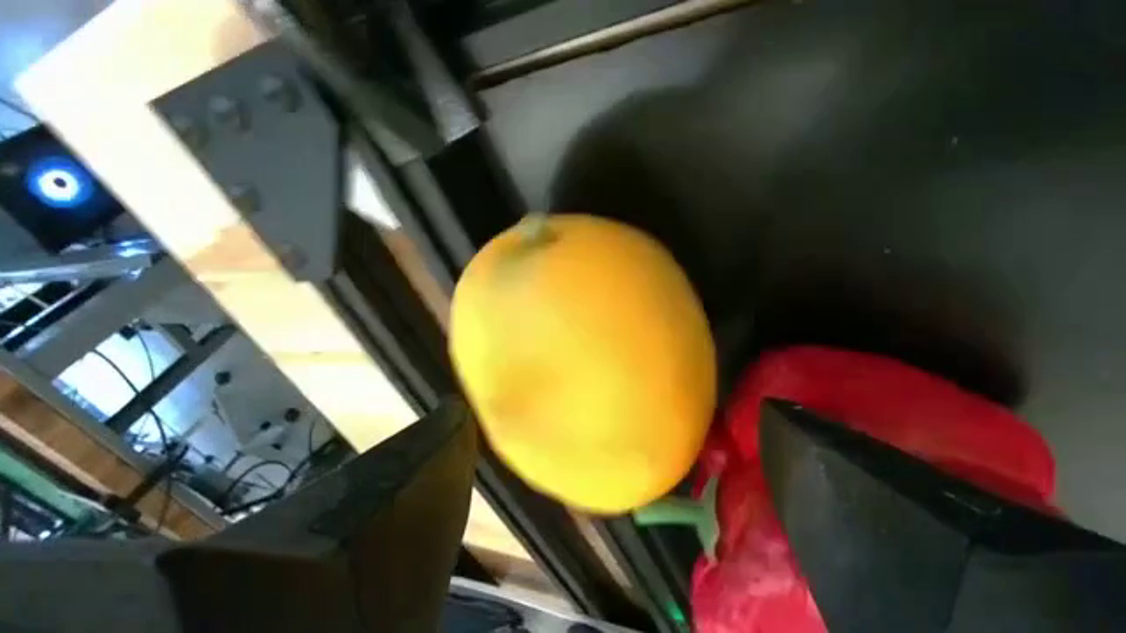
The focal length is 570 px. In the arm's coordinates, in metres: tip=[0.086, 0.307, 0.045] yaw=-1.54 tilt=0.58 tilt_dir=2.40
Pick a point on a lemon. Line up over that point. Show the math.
Lemon: at (584, 359)
Spot straight below the gripper: (620, 421)
Error right in the image ≈ -0.009 m
Error up in the image ≈ 0.011 m
Image right, in the arm's axes = (cos(yaw), sin(yaw)) = (cos(-1.54), sin(-1.54)) = (0.031, -1.000)
Image up, in the arm's axes = (-sin(yaw), cos(yaw)) = (1.000, 0.031)
Move = error right × image right + error up × image up = -0.009 × (0.031, -1.000) + 0.011 × (1.000, 0.031) = (0.011, 0.009) m
New position = tip + move = (0.086, 0.307) + (0.011, 0.009) = (0.097, 0.316) m
Length of the move = √(0.011² + 0.009²) = 0.014 m
Already lined up (within 0.02 m)? 0.014 < 0.02, so yes
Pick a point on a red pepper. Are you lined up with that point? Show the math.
Red pepper: at (915, 412)
Spot straight below the gripper: (620, 421)
Error right in the image ≈ 0.054 m
Error up in the image ≈ -0.006 m
Image right, in the arm's axes = (cos(yaw), sin(yaw)) = (cos(-1.54), sin(-1.54)) = (0.031, -1.000)
Image up, in the arm's axes = (-sin(yaw), cos(yaw)) = (1.000, 0.031)
Move = error right × image right + error up × image up = 0.054 × (0.031, -1.000) + (-0.006) × (1.000, 0.031) = (-0.004, -0.054) m
New position = tip + move = (0.086, 0.307) + (-0.004, -0.054) = (0.082, 0.253) m
Length of the move = √((-0.004)² + (-0.054)²) = 0.054 m
Lined up (within 0.02 m)? 0.054 ≥ 0.02, so no
